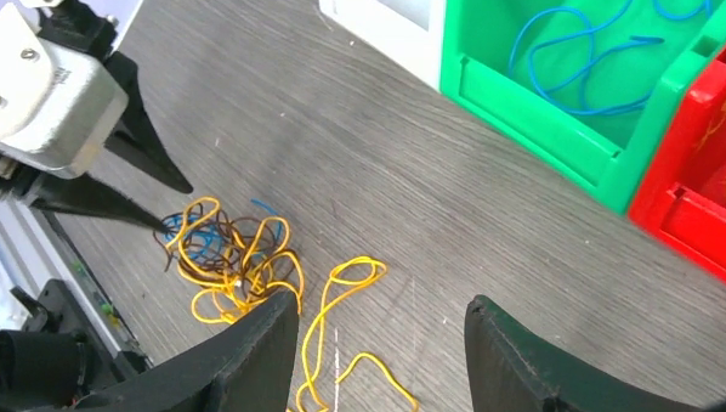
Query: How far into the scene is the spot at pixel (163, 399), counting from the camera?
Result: It's 73 mm away.
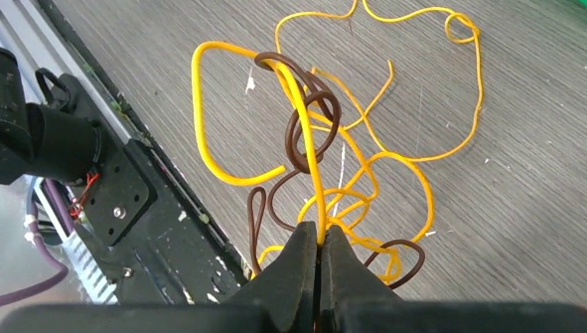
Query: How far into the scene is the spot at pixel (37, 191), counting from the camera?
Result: It's 473 mm away.
